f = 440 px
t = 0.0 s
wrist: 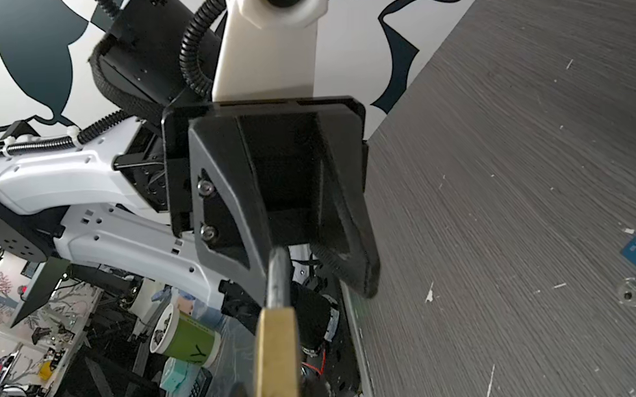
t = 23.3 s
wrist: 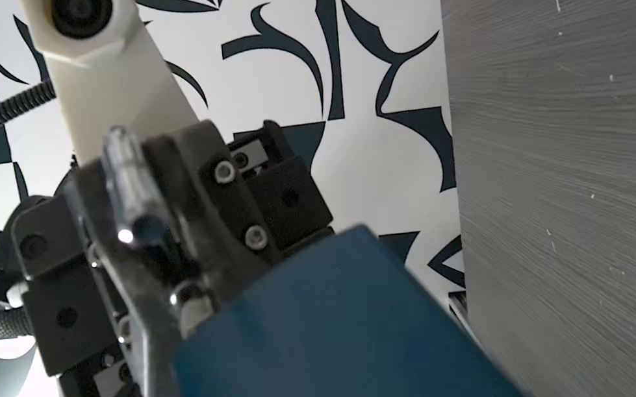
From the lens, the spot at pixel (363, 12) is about 59.1 cm away.
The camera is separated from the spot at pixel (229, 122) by 61.7 cm.
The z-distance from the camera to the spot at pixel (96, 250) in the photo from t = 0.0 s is 47.0 cm.
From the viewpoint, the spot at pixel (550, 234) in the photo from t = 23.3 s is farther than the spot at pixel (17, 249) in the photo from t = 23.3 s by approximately 22.9 cm.
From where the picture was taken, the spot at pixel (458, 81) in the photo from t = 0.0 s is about 57.1 cm away.
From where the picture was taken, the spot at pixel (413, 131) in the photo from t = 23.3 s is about 62.8 cm away.
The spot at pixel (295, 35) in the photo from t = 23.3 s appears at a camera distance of 59.5 cm.
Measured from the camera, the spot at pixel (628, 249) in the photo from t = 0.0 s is 30.3 cm away.
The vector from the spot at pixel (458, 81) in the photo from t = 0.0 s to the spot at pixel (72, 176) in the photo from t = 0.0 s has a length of 46.3 cm.
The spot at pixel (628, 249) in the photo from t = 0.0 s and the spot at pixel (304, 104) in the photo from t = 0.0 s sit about 23.5 cm from each other.
